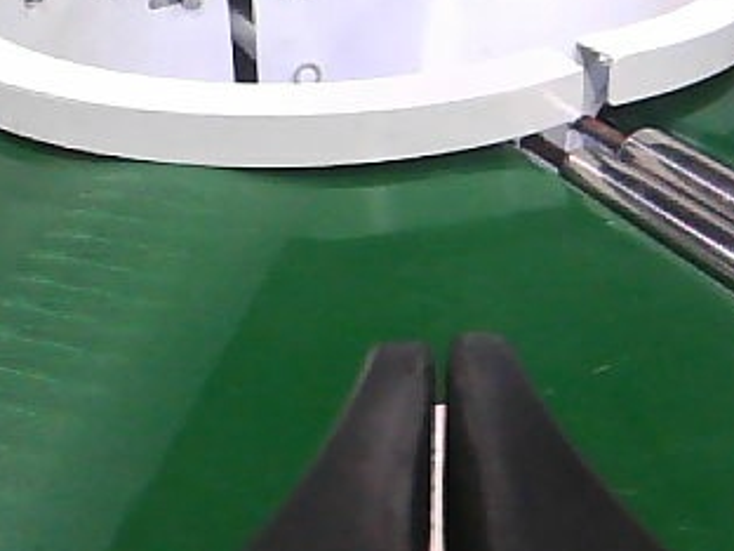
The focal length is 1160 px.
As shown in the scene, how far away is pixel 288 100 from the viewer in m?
0.621

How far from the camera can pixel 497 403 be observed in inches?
4.04

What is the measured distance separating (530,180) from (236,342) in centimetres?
20.0

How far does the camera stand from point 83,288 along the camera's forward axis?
1.779 ft

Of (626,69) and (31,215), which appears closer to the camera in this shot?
(31,215)

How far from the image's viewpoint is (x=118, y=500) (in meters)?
0.429

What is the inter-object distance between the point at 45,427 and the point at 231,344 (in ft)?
0.265

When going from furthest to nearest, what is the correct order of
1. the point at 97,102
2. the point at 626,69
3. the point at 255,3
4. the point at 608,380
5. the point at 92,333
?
1. the point at 255,3
2. the point at 626,69
3. the point at 97,102
4. the point at 92,333
5. the point at 608,380

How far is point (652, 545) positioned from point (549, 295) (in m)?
0.450

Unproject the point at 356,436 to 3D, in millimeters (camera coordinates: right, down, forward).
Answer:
(-1, 14, 106)

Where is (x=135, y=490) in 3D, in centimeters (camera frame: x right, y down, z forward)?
(-8.1, 7.5, 43.3)

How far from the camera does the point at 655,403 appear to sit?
46.3 centimetres

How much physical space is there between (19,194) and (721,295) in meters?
0.355

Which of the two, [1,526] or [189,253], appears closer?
[1,526]

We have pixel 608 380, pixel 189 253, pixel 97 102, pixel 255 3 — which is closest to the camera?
pixel 608 380

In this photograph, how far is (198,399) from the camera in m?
0.475

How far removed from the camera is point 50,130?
2.136ft

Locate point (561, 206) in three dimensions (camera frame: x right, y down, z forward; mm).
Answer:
(100, -35, 597)

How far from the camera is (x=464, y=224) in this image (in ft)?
1.909

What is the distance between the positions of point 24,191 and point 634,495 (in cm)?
35.8

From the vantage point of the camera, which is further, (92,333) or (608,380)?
(92,333)

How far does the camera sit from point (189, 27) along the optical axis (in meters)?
1.083

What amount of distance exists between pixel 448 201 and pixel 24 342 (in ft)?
0.713
